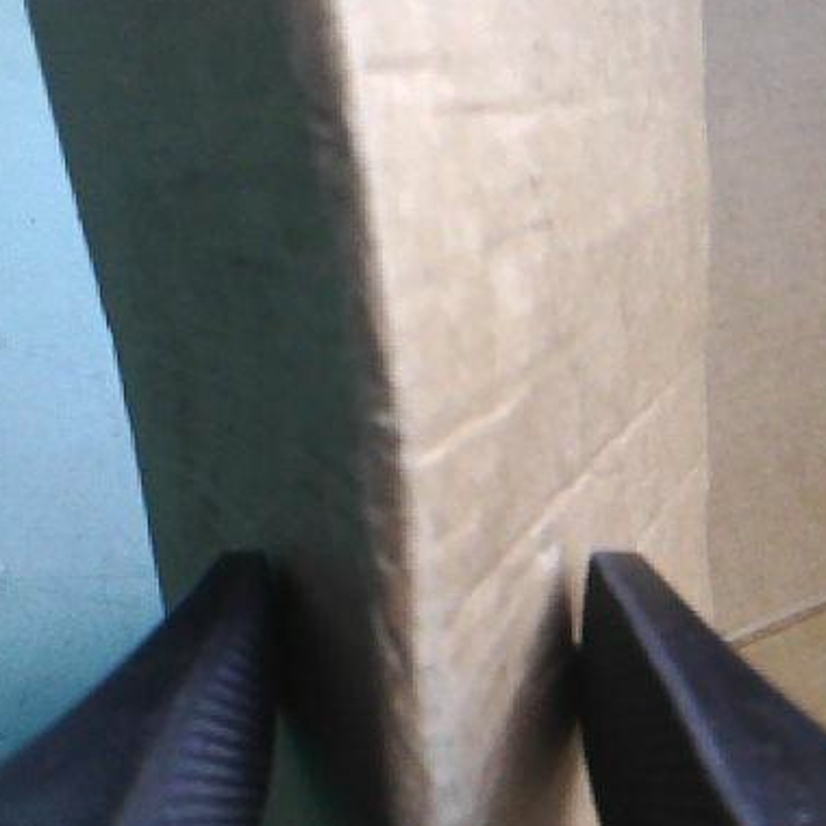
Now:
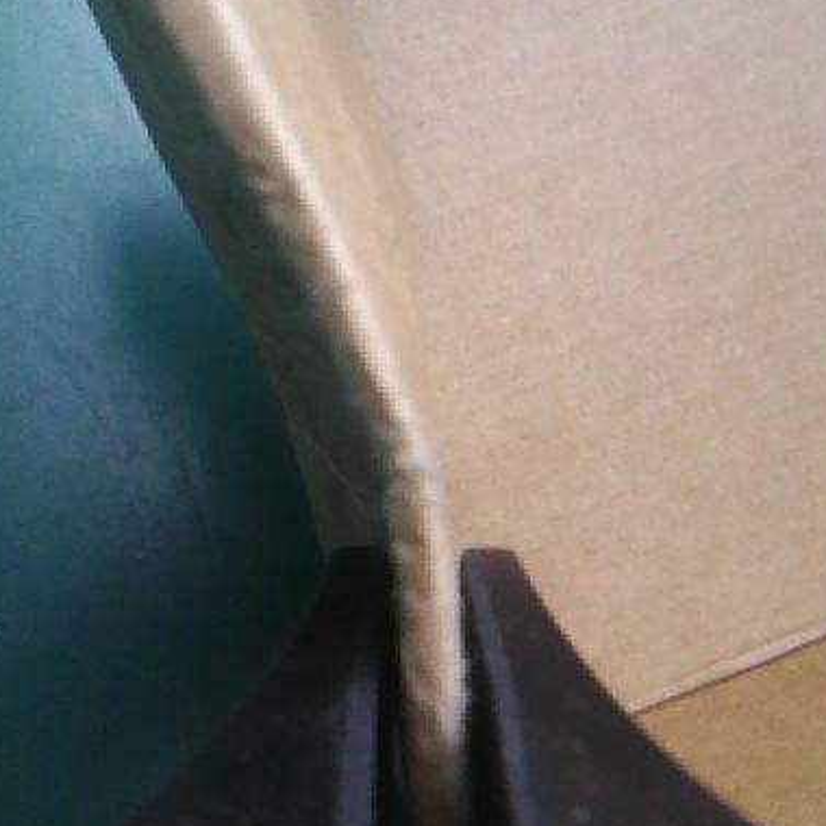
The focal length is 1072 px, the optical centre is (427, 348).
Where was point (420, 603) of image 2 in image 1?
moved
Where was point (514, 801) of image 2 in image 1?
on the gripper
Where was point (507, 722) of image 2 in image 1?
on the gripper
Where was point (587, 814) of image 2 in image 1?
on the gripper
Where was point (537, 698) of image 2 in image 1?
on the gripper
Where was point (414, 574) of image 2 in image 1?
moved
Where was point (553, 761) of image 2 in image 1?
on the gripper
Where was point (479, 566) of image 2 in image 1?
on the gripper
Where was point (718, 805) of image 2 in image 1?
on the gripper
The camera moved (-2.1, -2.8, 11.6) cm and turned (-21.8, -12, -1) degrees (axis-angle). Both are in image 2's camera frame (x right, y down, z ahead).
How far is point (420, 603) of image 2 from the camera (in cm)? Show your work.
In image 1: it moved, so can't triangulate
Depth by eye ≈ 9.4 cm
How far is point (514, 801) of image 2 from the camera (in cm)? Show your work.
In image 1: it moves with the camera, so can't triangulate
Depth by eye ≈ 7.2 cm
